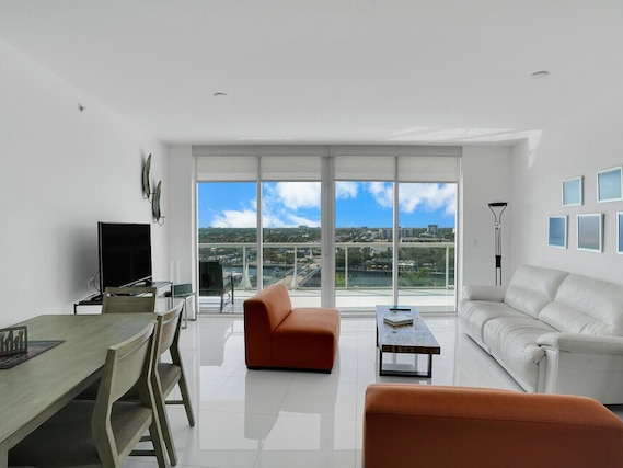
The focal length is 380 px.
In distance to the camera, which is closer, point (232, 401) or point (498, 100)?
point (232, 401)

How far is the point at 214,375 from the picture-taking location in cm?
361

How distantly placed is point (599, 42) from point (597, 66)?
1.70ft

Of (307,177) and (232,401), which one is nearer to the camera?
(232,401)

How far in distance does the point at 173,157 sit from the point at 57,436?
16.0 feet

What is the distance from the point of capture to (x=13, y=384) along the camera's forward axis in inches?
63.3

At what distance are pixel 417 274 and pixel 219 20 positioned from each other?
4.87 meters

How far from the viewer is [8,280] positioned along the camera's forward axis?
8.99ft

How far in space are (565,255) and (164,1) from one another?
4.80 metres

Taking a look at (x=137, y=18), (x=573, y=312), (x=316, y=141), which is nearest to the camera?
(x=137, y=18)

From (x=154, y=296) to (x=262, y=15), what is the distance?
2200 mm

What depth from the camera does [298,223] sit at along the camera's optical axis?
238 inches

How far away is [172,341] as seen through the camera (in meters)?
2.46

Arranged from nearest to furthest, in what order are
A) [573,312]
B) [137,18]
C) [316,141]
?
[137,18] < [573,312] < [316,141]

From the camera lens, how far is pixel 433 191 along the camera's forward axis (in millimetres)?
6087

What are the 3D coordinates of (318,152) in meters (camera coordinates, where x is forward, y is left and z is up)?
(5.87, -0.10, 1.26)

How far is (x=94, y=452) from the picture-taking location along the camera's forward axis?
1600 millimetres

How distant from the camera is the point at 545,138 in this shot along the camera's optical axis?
4.99 m

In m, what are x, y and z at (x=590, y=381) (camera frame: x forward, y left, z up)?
(2.80, -2.08, -1.10)

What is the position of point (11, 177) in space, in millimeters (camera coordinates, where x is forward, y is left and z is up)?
(2772, 2189, 416)

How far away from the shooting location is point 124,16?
2.32 meters

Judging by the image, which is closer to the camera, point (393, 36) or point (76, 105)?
point (393, 36)

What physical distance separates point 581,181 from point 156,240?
17.8 ft
